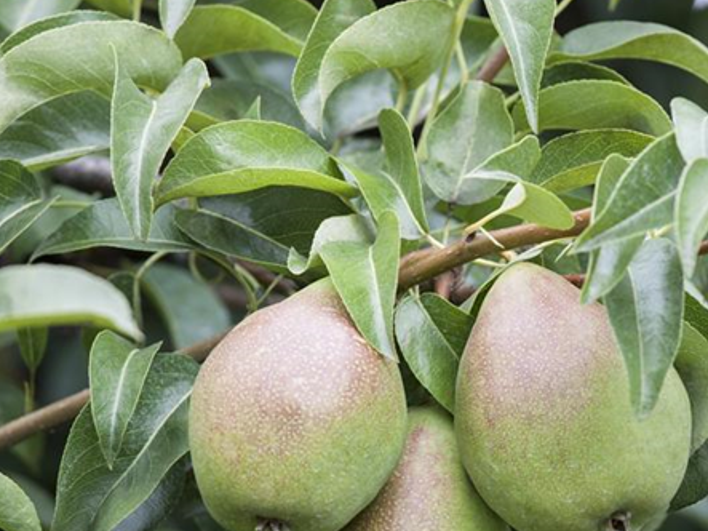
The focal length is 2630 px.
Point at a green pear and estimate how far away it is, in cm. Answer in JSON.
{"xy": [563, 419], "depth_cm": 76.6}
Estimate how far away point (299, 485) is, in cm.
75.4
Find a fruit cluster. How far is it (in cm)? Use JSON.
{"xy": [429, 471], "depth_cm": 79.4}
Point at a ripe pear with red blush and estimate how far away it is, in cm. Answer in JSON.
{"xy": [294, 421], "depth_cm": 75.6}
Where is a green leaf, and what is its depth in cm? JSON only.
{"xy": [119, 488], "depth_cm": 81.8}
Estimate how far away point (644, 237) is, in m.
0.755
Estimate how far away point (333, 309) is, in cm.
78.6
